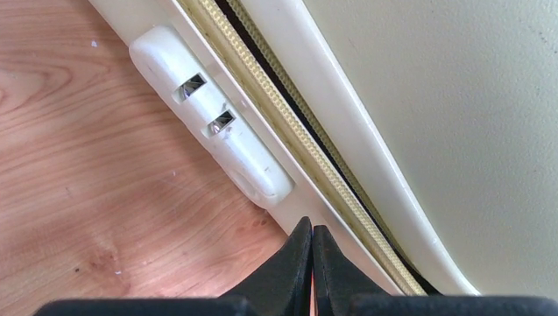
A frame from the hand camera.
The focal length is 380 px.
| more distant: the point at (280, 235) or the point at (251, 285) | point at (280, 235) |
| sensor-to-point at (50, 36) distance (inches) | 7.9 |
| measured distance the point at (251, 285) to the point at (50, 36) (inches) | 7.1 |
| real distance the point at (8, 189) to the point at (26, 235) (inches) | 0.9 |
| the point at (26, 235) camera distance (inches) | 7.1 |
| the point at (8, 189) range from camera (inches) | 7.1 |
